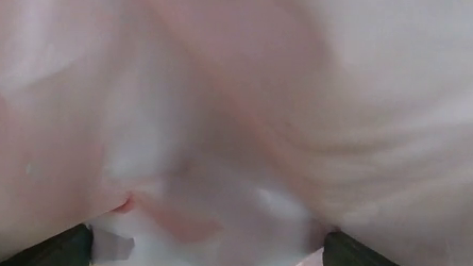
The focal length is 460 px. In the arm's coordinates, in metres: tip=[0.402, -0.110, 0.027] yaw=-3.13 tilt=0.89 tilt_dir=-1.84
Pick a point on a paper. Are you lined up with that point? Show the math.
Paper: at (218, 86)
Going straight down, the gripper lands at: (197, 235)
Error right in the image ≈ 0.007 m
Error up in the image ≈ 0.050 m
Image right, in the arm's axes = (cos(yaw), sin(yaw)) = (cos(-3.13), sin(-3.13)) = (-1.000, -0.012)
Image up, in the arm's axes = (-sin(yaw), cos(yaw)) = (0.012, -1.000)
Move = error right * image right + error up * image up = 0.007 * (-1.000, -0.012) + 0.050 * (0.012, -1.000) = (-0.006, -0.050) m
Target = tip + move = (0.402, -0.110) + (-0.006, -0.050) = (0.396, -0.160) m
Length of the move = sqrt((-0.006)^2 + (-0.050)^2) = 0.050 m
Lined up (within 0.02 m)? 0.050 >= 0.02, so no
